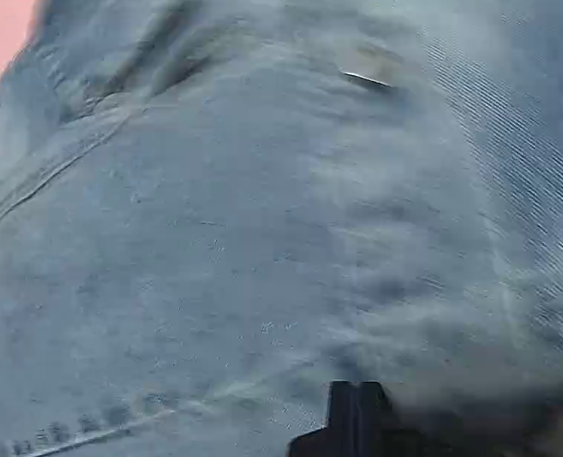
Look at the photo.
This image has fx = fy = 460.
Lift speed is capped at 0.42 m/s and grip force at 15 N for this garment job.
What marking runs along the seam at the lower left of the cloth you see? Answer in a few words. A line of stitching
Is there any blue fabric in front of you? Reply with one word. Yes
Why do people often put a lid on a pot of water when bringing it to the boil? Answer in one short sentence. A lid keeps the heat in, so the water boils sooner.
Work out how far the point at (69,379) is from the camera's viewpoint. ~15.6 cm
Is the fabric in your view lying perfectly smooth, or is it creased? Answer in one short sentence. It is creased, with folds and wrinkles in places.
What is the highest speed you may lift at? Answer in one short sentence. The lift speed is capped at 0.42 m/s.
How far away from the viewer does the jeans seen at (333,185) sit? ~12.8 cm
